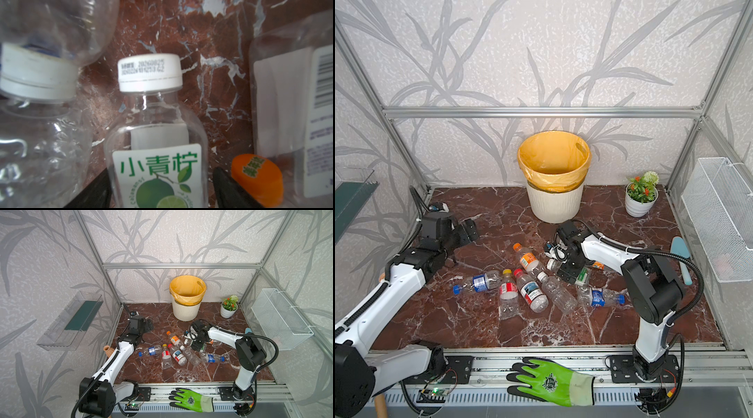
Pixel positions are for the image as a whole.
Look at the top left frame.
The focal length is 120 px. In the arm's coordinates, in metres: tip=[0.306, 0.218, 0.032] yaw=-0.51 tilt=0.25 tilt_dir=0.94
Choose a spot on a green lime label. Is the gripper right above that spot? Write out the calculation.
Green lime label: pixel (156, 162)
Going straight down, the gripper lands at: (159, 153)
Error right in the image ≈ -0.003 m
Error up in the image ≈ 0.027 m (as if seen from straight overhead; perspective puts the point's pixel below the landing spot)
Image right, in the arm's axes = (cos(yaw), sin(yaw)) = (cos(-0.51), sin(-0.51)) = (0.873, -0.488)
Image up, in the arm's axes = (-sin(yaw), cos(yaw)) = (0.488, 0.873)
Move = error right × image right + error up × image up = -0.003 × (0.873, -0.488) + 0.027 × (0.488, 0.873) = (0.011, 0.025) m
Goal = tip + move = (0.306, 0.218) + (0.011, 0.025) = (0.317, 0.243) m
Distance to move = √(0.011² + 0.025²) = 0.027 m
Lined up (within 0.02 m)? 0.027 ≥ 0.02, so no
